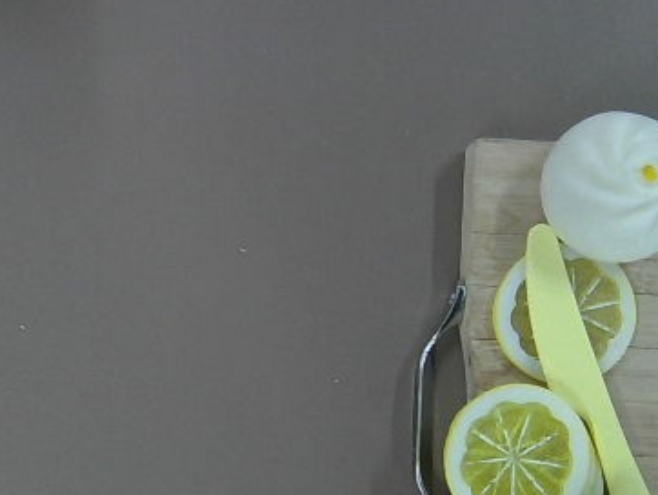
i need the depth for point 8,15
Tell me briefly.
Somewhere near 0.370 m.
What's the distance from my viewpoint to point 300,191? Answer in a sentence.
Point 300,191 sits about 0.375 m away.
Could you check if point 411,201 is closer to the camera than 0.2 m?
No.
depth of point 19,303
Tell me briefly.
Approximately 0.356 m.
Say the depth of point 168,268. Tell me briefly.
Depth: 0.365 m.
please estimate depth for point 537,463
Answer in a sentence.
I'd estimate 0.342 m.
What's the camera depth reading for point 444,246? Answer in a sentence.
Point 444,246 sits about 0.379 m away.
